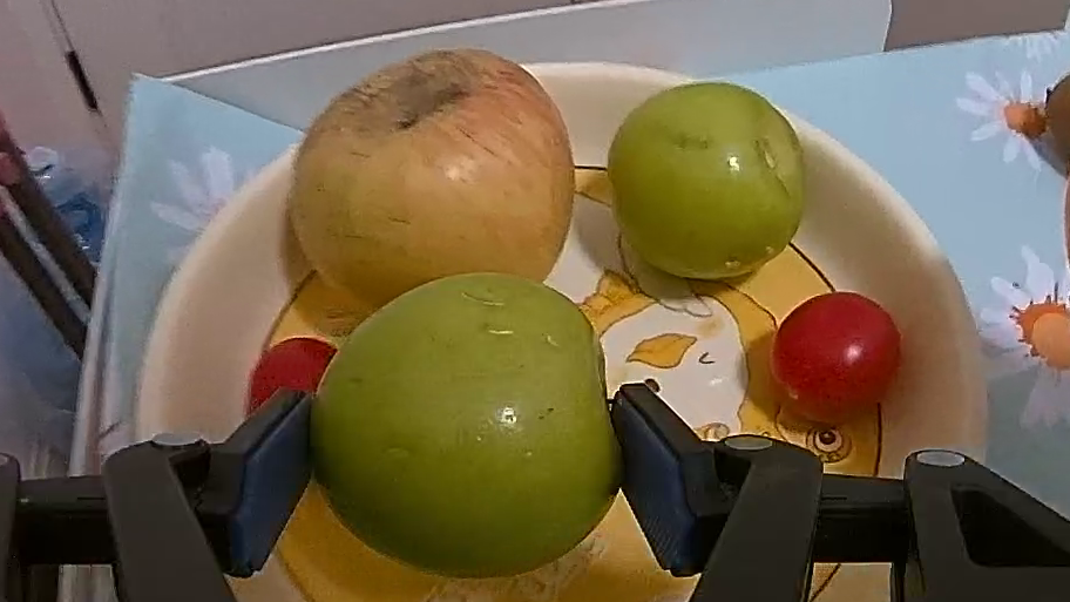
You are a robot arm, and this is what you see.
<question>gripper aperture needed for the green apple at (466, 451)? (Unit: inches)</question>
<answer>1.8 inches</answer>
<question>Give me the range from the camera to the green apple at (466, 451). (Unit: inches)</question>
<answer>4.8 inches</answer>
